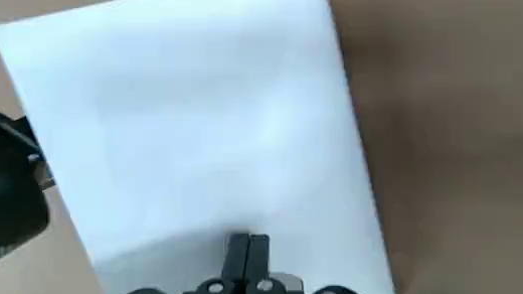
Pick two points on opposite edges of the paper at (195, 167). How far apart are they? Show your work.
Physical size ≈ 13.4 cm
Edge pixels: (63, 197), (357, 131)
Size in pixels = √((357 − 63)² + (197 − 131)²) = 301 px
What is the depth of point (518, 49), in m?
0.164
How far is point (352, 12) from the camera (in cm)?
20.1
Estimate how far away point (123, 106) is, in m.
0.142
